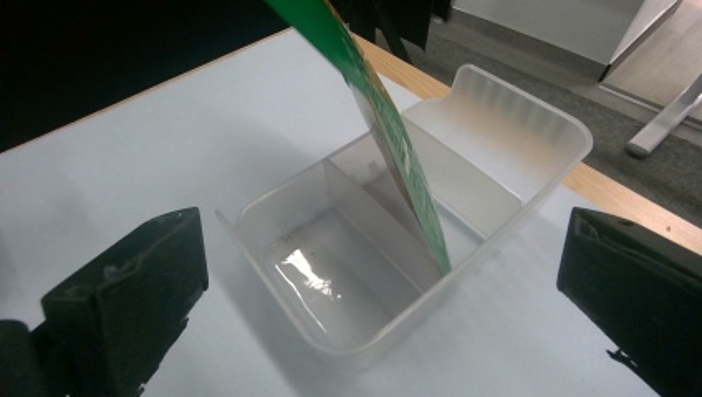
In terms of distance from the camera, by what margin does the point at 586,57 exceed the point at 601,196? Roughly is fine.
Answer:
1.11 metres
closer to camera: the point at 174,38 or the point at 95,161?
Answer:
the point at 95,161
Estimate the true distance between the point at 95,161 and the point at 583,43. Roughly is fine.
Answer:
1.71 metres
I need to know which of the point at 217,290 and the point at 583,43 is farther from the camera.
Answer:
the point at 583,43
From the camera, how far is the point at 595,73? Roughly is fine.
Answer:
1.46 metres
Length of the straight line joining the point at 217,290 and the point at 174,38? Roughly is fine.
Answer:
0.97 metres
